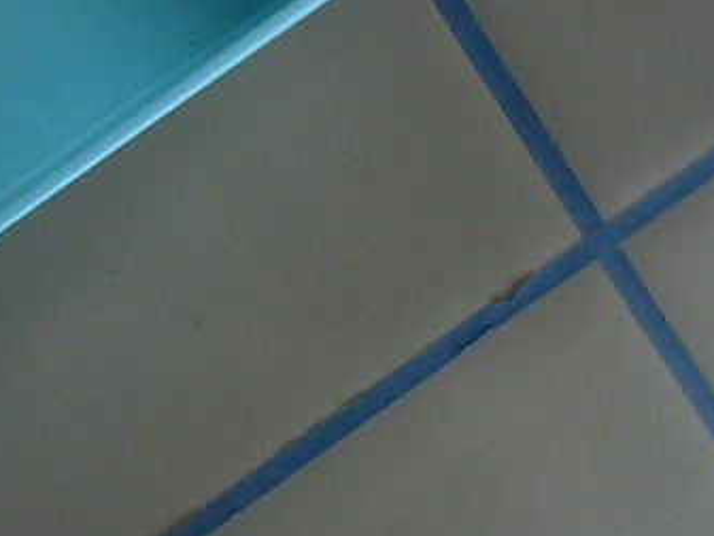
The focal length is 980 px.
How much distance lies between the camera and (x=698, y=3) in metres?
0.349

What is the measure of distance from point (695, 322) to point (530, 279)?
0.070 meters

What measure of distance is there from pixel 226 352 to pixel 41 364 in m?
0.062

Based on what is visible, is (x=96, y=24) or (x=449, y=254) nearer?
(x=96, y=24)

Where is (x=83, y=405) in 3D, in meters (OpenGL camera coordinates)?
(-0.094, -0.047, -0.357)

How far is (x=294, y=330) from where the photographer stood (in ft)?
1.177

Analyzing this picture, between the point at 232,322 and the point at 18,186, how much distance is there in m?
0.084

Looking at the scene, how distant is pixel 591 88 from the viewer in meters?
0.352

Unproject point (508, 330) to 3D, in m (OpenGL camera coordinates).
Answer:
(0.057, -0.024, -0.366)

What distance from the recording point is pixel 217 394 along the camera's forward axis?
1.185ft

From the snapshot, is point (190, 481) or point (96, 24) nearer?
point (96, 24)

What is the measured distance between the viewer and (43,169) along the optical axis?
33.5 cm

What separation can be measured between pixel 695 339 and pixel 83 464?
230 millimetres

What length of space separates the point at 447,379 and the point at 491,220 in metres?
0.062

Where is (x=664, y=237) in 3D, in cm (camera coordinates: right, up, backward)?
(11.7, 1.1, -36.5)

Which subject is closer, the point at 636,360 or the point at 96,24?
the point at 96,24

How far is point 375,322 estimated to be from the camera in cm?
36.1

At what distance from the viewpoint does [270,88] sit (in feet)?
1.121

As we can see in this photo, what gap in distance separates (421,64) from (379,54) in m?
0.016

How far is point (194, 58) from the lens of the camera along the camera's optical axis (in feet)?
1.092

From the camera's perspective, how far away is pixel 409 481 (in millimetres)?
374
